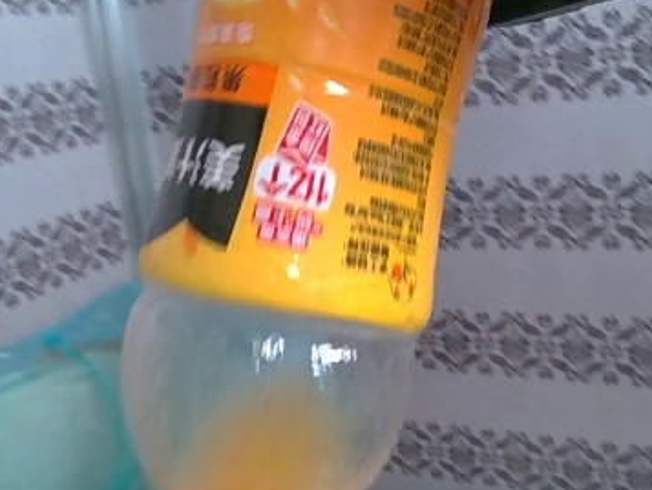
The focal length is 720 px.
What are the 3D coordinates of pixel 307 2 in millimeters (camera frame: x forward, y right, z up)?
(127, -3, 42)

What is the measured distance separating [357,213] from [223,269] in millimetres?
27

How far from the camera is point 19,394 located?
0.52 metres

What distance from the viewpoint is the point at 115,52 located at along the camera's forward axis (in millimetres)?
785

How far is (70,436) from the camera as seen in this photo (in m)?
0.54

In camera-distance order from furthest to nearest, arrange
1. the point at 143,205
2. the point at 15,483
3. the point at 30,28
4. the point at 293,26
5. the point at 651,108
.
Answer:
the point at 143,205 → the point at 30,28 → the point at 651,108 → the point at 15,483 → the point at 293,26

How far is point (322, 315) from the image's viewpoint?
131 millimetres

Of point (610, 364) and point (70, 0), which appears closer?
point (610, 364)

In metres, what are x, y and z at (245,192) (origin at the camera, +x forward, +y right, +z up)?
(0.131, -0.015, 0.009)

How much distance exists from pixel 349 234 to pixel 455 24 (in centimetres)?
4.5

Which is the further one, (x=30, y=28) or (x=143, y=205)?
(x=143, y=205)

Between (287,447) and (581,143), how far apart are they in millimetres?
557

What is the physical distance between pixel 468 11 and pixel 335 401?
7.9cm

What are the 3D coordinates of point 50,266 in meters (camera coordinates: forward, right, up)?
(0.733, -0.283, -0.022)

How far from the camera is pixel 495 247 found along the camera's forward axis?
2.254ft

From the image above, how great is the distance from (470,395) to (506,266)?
14.8 centimetres

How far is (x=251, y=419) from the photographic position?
13.5 centimetres

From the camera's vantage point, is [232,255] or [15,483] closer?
[232,255]

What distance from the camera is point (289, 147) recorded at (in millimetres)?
130

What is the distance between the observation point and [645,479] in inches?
26.95

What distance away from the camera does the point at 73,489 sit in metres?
0.53

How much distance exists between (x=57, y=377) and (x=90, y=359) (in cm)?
2.7

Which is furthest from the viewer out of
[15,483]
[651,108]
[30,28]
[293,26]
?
[30,28]
